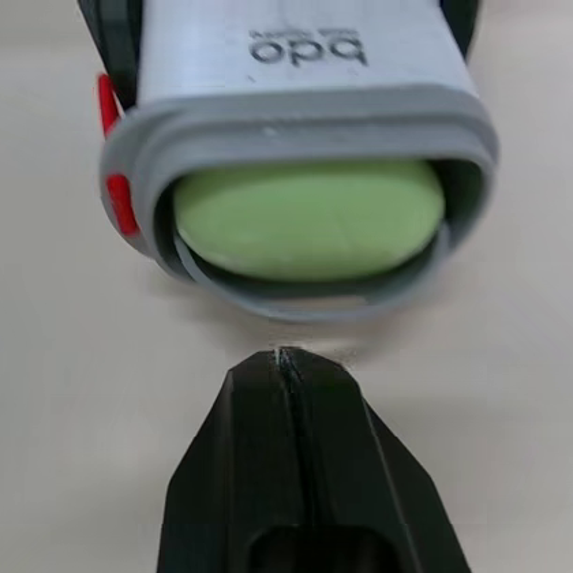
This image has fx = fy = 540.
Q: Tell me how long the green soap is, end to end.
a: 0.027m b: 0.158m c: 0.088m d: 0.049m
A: d: 0.049m
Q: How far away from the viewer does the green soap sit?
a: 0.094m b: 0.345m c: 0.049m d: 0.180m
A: a: 0.094m
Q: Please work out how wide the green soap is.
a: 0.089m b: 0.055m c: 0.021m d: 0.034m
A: c: 0.021m
